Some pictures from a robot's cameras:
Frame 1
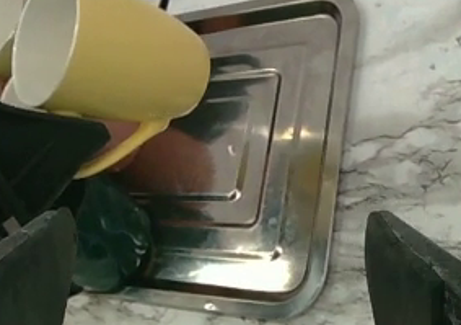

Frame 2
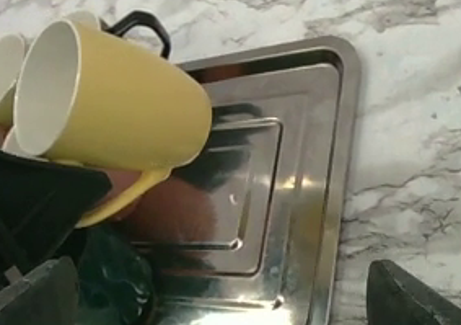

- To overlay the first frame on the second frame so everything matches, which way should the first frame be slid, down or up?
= down
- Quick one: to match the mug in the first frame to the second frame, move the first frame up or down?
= down
